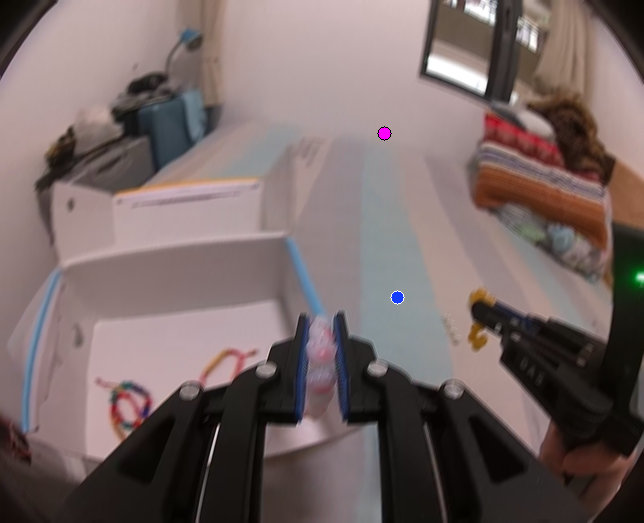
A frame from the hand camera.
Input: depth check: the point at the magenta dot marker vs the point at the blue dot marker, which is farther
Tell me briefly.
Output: The point at the magenta dot marker is more distant.
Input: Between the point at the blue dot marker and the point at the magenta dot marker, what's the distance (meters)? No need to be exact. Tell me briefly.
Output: 0.96 metres
